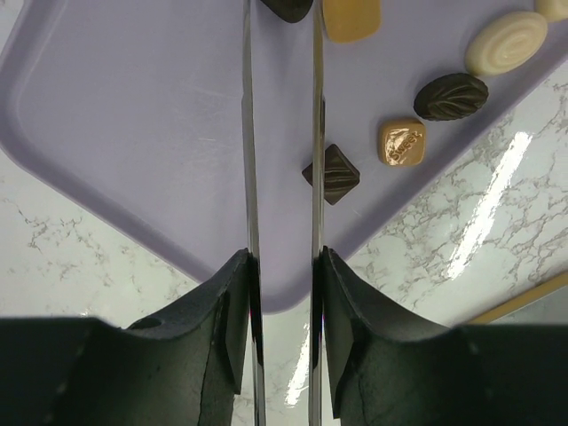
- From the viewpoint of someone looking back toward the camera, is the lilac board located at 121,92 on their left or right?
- right
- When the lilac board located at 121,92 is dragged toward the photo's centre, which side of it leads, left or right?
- right
